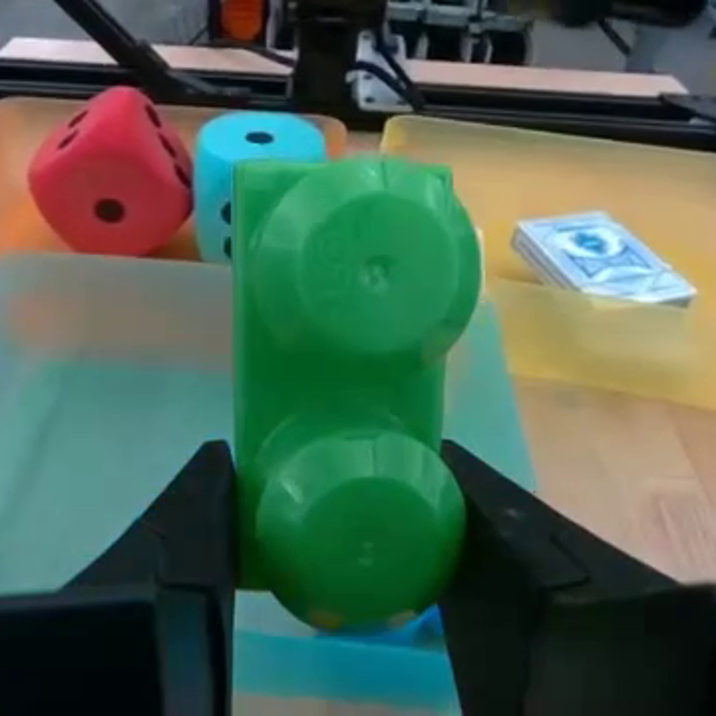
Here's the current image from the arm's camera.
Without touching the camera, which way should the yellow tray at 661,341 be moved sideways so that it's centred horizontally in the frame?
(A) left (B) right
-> (A)
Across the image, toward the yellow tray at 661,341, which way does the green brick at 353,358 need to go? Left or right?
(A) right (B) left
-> (A)
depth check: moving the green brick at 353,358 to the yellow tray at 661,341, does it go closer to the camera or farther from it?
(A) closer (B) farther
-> (B)
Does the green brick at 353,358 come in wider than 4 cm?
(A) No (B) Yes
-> (A)
